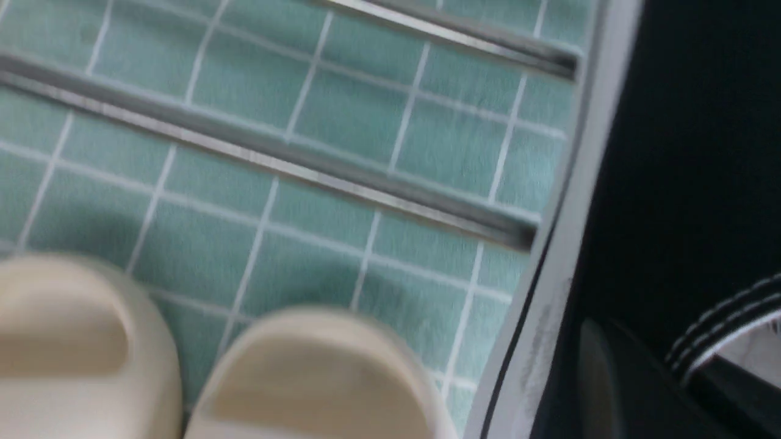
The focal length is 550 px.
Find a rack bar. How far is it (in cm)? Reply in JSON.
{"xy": [150, 114], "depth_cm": 25.6}
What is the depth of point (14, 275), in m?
0.208
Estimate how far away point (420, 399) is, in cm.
21.7
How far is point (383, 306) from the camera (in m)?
0.242
